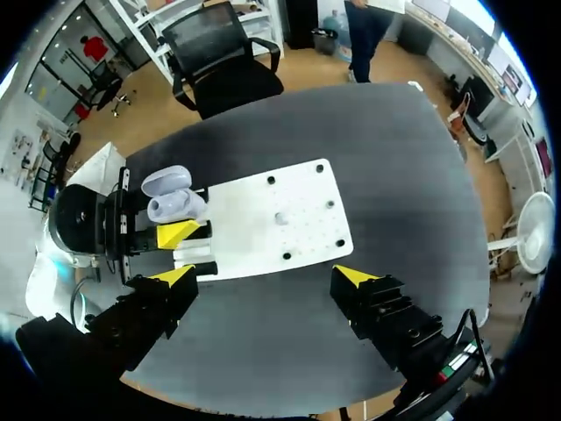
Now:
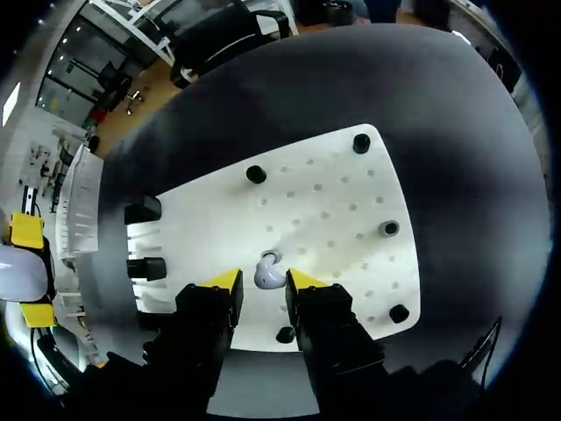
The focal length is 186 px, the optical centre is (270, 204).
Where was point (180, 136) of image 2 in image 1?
[216, 153]
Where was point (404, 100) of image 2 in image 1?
[347, 145]
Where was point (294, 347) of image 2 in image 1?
[291, 266]
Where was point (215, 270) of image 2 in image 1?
[247, 228]
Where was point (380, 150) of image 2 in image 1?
[329, 172]
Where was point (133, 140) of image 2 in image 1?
[166, 148]
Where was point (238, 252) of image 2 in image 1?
[261, 217]
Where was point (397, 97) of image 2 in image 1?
[344, 144]
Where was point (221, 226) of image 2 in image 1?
[251, 205]
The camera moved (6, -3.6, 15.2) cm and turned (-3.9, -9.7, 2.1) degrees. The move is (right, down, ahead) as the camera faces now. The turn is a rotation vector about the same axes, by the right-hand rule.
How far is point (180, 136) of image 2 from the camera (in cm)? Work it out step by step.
Match in image 1: (216, 153)
Lens distortion: too large to triangulate
Estimated depth ≈ 20.1 cm
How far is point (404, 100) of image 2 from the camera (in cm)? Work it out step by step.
Match in image 1: (347, 145)
Lens distortion: too large to triangulate
Estimated depth ≈ 11.9 cm
